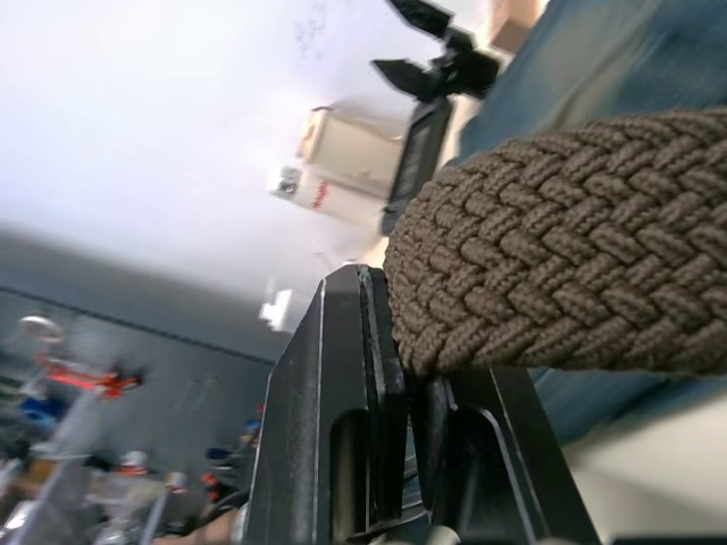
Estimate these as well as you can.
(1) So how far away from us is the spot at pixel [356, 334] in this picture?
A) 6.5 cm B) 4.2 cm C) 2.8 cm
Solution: A
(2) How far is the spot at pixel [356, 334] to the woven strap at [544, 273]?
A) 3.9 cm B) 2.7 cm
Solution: B
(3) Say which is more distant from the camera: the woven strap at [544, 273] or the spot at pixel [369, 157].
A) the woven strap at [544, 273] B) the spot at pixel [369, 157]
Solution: B
